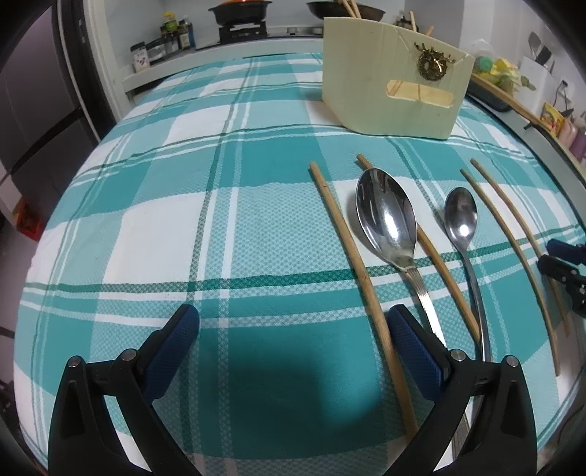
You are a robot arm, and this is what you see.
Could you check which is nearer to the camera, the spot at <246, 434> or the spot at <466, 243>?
The spot at <246, 434>.

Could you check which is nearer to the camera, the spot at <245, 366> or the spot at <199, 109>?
The spot at <245, 366>.

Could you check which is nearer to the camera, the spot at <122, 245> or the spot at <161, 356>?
The spot at <161, 356>.

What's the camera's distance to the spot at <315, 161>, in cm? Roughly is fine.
About 18cm.

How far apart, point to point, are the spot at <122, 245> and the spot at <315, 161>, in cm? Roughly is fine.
About 17cm.

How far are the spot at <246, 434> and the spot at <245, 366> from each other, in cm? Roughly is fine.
About 4cm.

